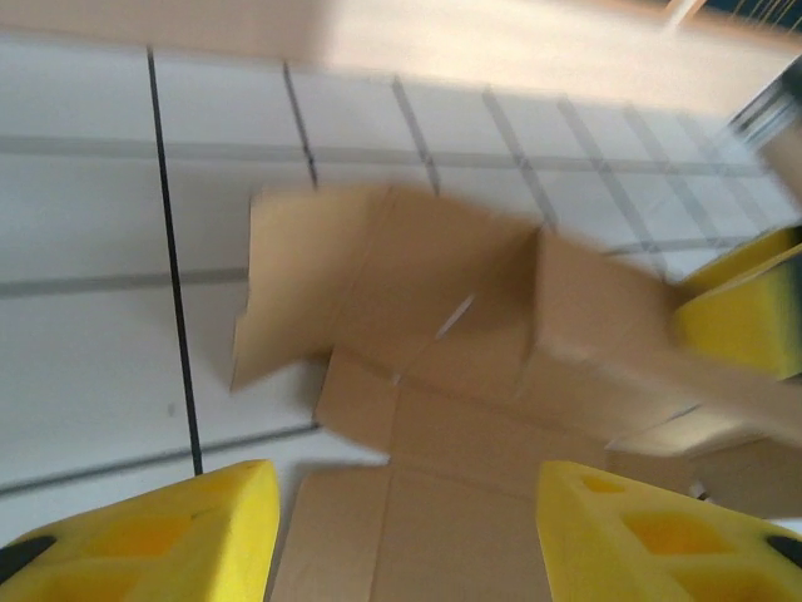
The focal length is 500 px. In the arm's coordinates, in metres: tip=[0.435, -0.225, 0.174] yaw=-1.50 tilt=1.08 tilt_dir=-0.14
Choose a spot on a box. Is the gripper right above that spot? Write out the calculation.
Box: pixel (496, 348)
Going straight down, the gripper lands at: (273, 565)
Gap right in the picture ≈ 0.089 m
Gap up in the picture ≈ 0.097 m
Picture right, in the arm's axes = (cos(yaw), sin(yaw)) = (cos(-1.50), sin(-1.50)) = (0.071, -0.997)
Picture up, in the arm's axes = (-sin(yaw), cos(yaw)) = (0.997, 0.071)
Move = gap right · picture right + gap up · picture up = 0.089 · (0.071, -0.997) + 0.097 · (0.997, 0.071) = (0.103, -0.082) m
Target = tip + move = (0.435, -0.225) + (0.103, -0.082) = (0.538, -0.307) m
Distance to move = √(0.103² + (-0.082)²) = 0.132 m
Lined up (within 0.02 m)? 0.132 ≥ 0.02, so no
